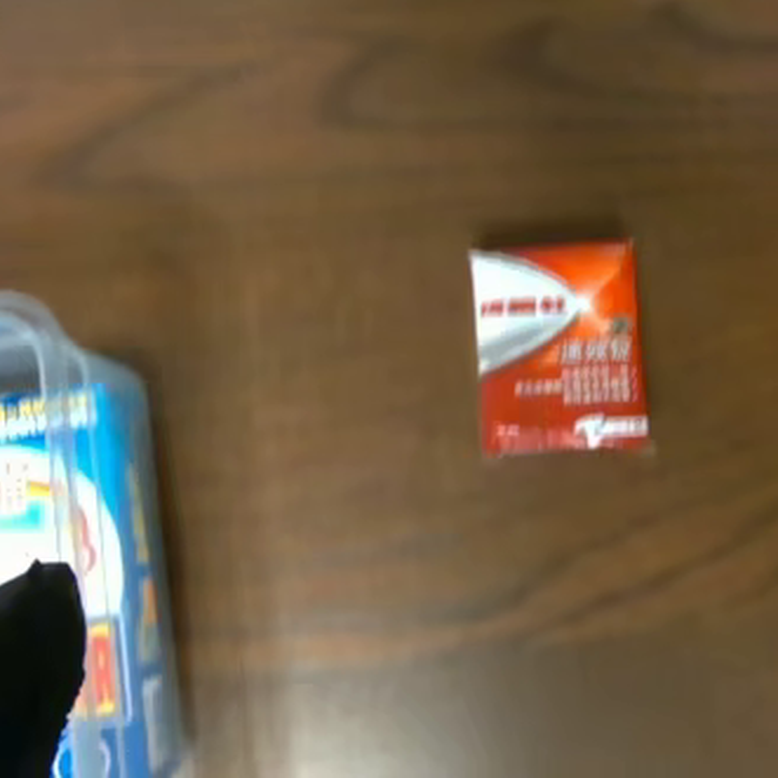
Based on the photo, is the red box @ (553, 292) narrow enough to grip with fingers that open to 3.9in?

yes

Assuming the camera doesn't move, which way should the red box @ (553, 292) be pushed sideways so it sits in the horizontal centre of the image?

left

